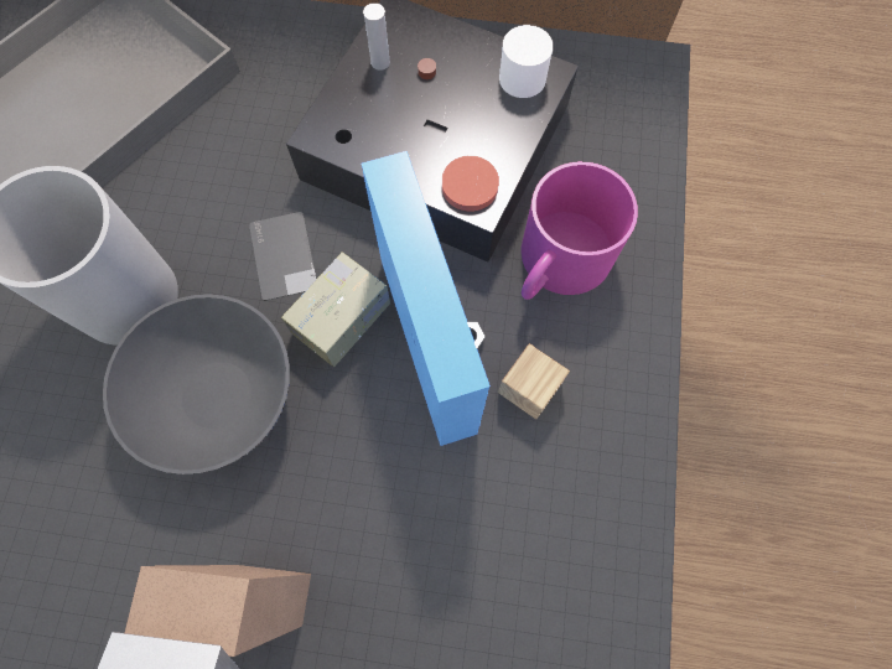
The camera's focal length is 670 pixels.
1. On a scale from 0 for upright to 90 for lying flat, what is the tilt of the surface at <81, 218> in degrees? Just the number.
1
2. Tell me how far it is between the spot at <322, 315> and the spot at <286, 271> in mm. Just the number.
89
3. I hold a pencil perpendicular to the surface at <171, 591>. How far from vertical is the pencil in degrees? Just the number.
0
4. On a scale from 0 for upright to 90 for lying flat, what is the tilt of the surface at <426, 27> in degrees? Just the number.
90
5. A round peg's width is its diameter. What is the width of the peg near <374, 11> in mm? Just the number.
18
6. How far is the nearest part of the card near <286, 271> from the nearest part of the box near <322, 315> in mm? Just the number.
13
